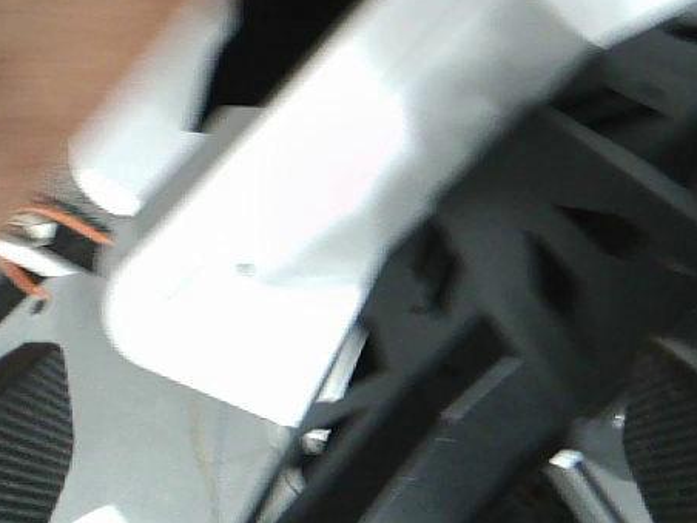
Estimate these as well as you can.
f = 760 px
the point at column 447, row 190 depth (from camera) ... 18 in.
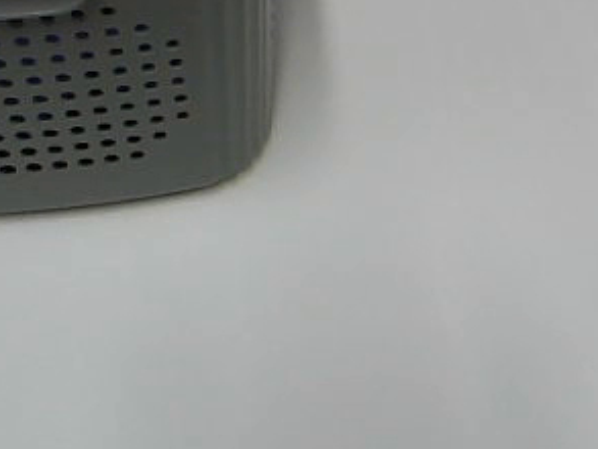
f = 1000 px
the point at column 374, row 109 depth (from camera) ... 19 in.
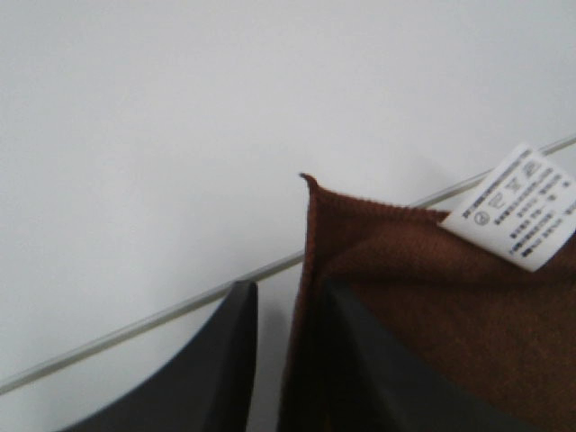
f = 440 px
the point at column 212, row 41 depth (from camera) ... 10 in.
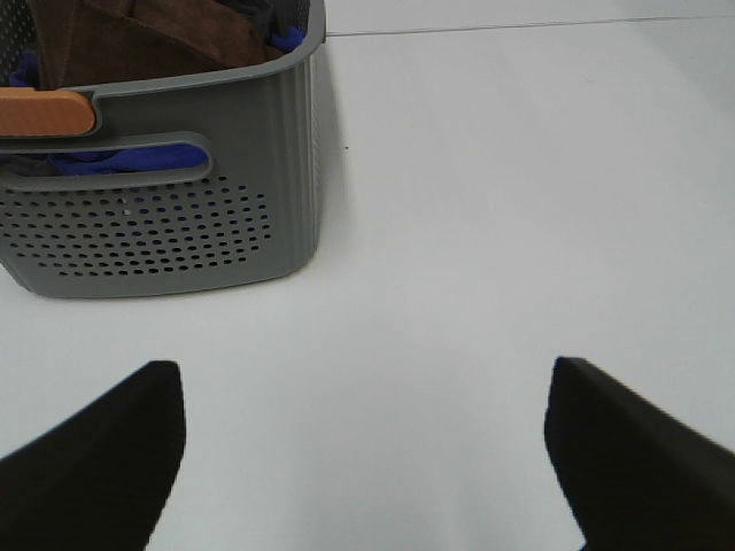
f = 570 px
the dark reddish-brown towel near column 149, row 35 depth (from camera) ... 17 in.
